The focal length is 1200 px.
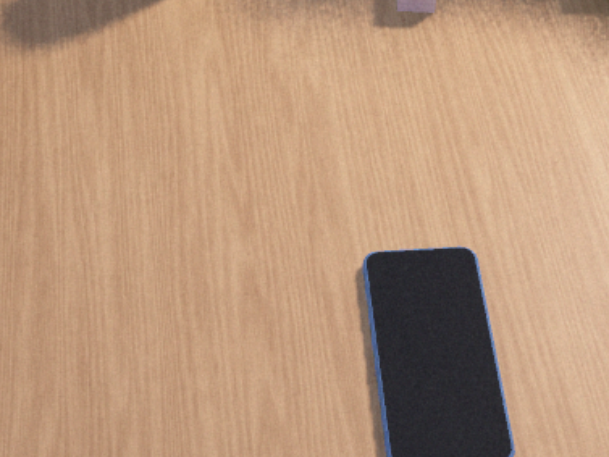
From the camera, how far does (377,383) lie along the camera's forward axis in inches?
26.12

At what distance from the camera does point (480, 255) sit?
2.358 feet

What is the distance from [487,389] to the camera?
65.6 cm

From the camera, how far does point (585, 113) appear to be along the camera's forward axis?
788 millimetres

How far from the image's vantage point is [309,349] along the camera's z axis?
67.9 centimetres

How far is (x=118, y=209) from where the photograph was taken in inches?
28.96
